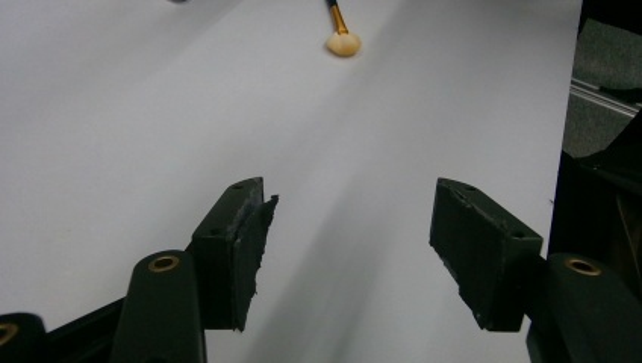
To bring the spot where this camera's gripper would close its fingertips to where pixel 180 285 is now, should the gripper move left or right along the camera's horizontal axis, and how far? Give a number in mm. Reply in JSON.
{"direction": "left", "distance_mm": 36}

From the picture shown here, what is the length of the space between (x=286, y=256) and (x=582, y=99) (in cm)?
133.7

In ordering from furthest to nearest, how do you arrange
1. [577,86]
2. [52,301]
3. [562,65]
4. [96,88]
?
[577,86] → [562,65] → [96,88] → [52,301]

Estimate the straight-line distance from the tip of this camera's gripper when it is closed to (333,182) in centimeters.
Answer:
8.6

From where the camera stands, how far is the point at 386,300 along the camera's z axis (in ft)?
0.55

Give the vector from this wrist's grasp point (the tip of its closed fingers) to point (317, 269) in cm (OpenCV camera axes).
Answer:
(-1.2, 3.9, 6.0)

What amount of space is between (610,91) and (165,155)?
146.5 cm

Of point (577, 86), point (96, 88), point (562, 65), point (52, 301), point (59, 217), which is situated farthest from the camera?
point (577, 86)

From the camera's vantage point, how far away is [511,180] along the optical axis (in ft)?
0.68

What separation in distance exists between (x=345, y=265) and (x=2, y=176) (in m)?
0.20

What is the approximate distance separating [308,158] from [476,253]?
13.9 cm

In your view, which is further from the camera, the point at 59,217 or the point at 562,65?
the point at 562,65

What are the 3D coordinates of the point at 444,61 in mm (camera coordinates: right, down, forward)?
(98, -96, 260)

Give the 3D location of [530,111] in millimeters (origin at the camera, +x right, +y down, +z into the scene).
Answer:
(154, -52, 240)

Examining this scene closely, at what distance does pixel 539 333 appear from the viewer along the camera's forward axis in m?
0.06

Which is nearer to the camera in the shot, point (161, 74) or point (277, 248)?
point (277, 248)

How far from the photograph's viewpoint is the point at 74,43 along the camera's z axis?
0.793ft

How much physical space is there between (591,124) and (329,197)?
1237mm

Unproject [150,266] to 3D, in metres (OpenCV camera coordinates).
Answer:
(-0.035, 0.017, 0.066)

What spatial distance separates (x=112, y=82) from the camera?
0.23 metres

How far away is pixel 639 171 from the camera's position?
13.20 inches

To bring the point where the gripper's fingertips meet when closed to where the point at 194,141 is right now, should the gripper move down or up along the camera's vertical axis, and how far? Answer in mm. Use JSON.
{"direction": "up", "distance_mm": 33}

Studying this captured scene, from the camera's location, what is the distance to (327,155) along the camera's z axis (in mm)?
209

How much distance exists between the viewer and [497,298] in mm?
72

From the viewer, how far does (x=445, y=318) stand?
16.5 centimetres

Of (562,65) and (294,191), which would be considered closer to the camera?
(294,191)

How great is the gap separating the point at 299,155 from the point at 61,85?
0.17 m
